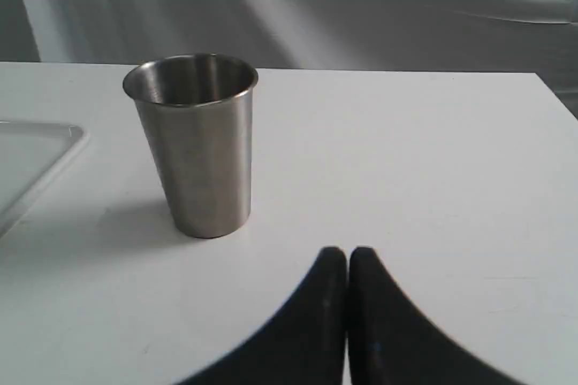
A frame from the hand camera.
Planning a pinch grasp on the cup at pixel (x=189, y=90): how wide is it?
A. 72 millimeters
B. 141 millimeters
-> A
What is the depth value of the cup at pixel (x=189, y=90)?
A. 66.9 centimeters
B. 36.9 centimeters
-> B
